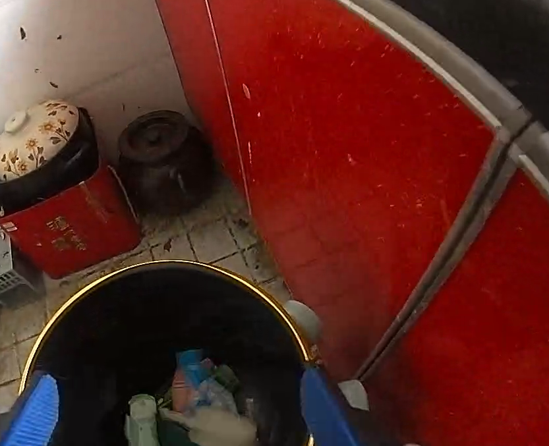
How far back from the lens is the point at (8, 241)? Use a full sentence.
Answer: The distance from the camera to the point at (8, 241) is 78 cm.
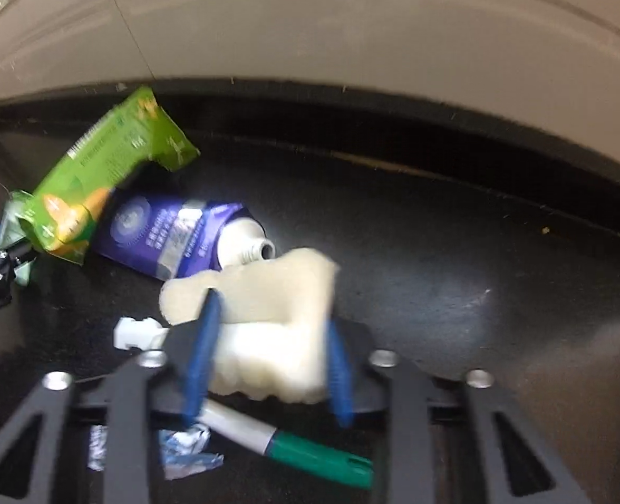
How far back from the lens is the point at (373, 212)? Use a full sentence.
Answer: The distance from the camera to the point at (373, 212) is 18 cm.
